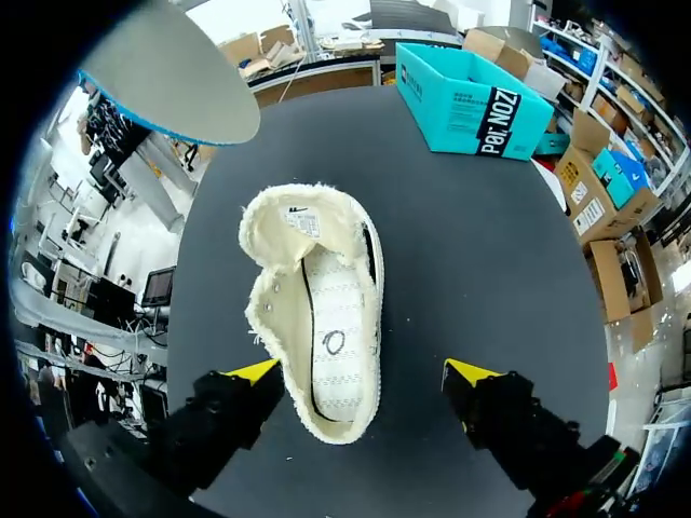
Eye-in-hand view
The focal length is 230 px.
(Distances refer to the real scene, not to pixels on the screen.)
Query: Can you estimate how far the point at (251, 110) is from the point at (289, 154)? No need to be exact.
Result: 267 millimeters
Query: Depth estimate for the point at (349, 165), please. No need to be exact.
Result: 333 millimeters
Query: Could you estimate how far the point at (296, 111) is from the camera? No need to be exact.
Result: 441 millimeters
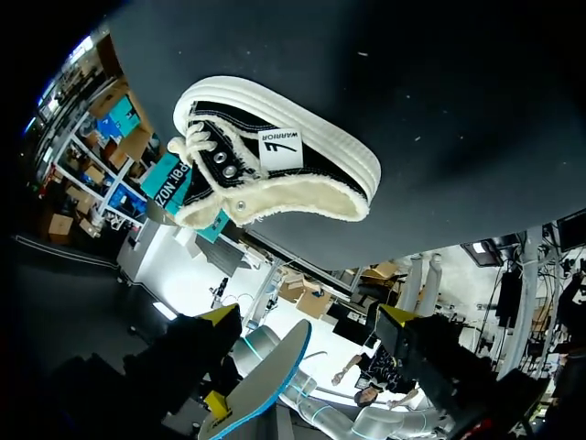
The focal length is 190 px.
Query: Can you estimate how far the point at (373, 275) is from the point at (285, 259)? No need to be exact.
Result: 1185 millimeters
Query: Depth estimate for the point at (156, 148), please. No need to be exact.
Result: 1817 millimeters
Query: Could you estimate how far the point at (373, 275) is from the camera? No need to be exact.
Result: 2131 millimeters
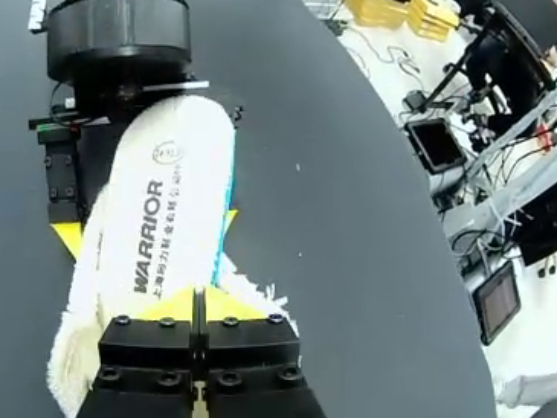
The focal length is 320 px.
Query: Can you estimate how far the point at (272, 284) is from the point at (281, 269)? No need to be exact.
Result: 14 millimeters
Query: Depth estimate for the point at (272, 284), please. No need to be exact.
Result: 228 millimeters
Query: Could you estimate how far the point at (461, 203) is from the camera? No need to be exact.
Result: 1121 millimeters
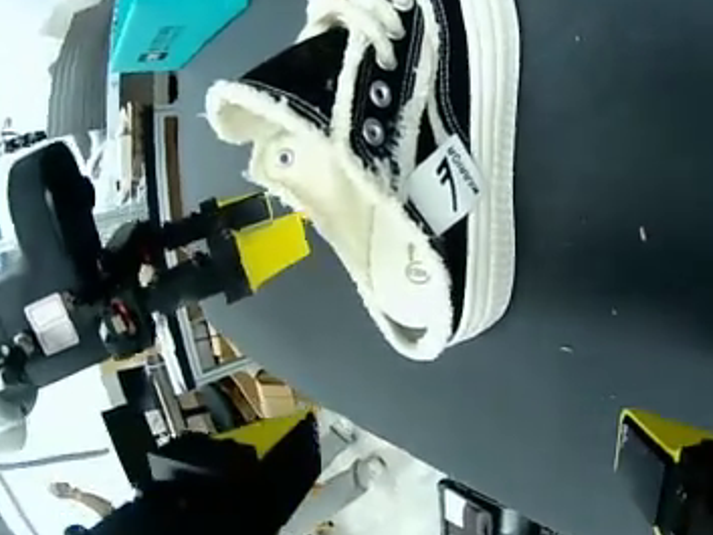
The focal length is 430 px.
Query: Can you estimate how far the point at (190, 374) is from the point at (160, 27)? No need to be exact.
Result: 1247 millimeters
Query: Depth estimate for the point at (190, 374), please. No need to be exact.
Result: 1438 millimeters
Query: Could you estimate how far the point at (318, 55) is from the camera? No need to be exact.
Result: 165 millimeters
